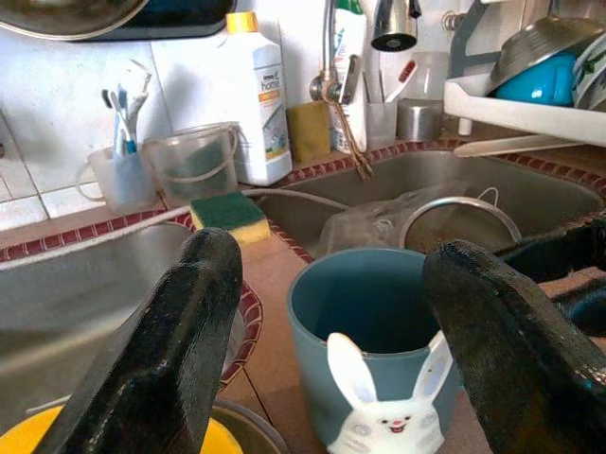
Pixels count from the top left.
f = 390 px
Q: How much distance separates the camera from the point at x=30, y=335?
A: 49.2 cm
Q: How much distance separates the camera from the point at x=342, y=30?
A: 58.7 cm
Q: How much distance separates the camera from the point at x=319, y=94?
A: 64.3 cm
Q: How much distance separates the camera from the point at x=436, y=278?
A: 10.0 cm
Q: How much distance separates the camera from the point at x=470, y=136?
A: 69.8 cm
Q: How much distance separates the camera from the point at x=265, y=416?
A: 23.0 cm
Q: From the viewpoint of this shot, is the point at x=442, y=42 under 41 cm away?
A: no
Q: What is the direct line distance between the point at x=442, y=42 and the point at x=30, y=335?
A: 84.3 cm
